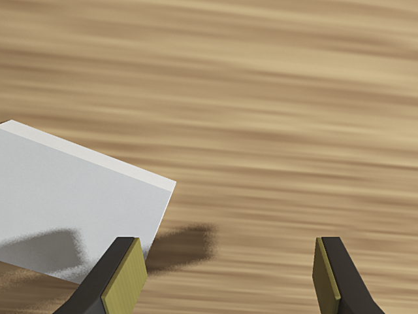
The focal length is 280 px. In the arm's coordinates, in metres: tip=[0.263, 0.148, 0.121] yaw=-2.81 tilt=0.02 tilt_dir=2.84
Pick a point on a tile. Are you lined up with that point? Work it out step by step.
Tile: at (65, 203)
Spot straight below the gripper: (232, 214)
Gap right in the image: about -0.069 m
Gap up in the image: about 0.013 m
Image right, in the arm's axes = (cos(yaw), sin(yaw)) = (cos(-2.81), sin(-2.81)) = (-0.946, -0.326)
Image up, in the arm's axes = (-sin(yaw), cos(yaw)) = (0.326, -0.946)
Move = gap right * image right + gap up * image up = -0.069 * (-0.946, -0.326) + 0.013 * (0.326, -0.946) = (0.070, 0.010) m
Goal = tip + move = (0.263, 0.148) + (0.070, 0.010) = (0.333, 0.158) m
Length of the move = sqrt(0.070^2 + 0.010^2) = 0.071 m
Lined up (within 0.02 m)? 0.071 >= 0.02, so no
